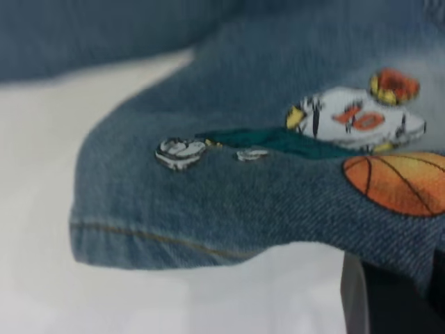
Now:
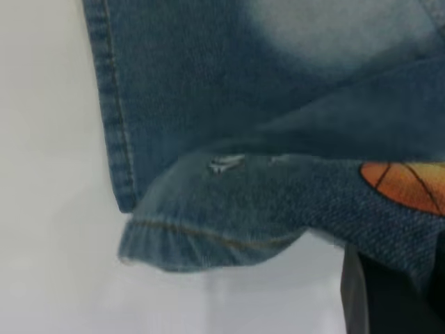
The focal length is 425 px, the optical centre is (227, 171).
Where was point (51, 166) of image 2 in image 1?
out of view
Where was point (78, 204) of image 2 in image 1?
out of view
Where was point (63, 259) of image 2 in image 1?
out of view
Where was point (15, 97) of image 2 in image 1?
out of view
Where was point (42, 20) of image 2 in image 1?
out of view
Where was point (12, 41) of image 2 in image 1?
out of view
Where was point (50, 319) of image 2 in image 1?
out of view
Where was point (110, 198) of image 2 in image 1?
out of view
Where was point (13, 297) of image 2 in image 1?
out of view
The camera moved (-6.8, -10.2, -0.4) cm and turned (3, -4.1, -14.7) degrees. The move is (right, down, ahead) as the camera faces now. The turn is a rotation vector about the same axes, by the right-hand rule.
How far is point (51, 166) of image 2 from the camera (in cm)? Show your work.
Same point in image 1: out of view, so can't triangulate
Depth by eye: about 32.8 cm
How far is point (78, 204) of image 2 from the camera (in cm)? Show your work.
Same point in image 1: out of view, so can't triangulate
Depth by eye: about 32.6 cm
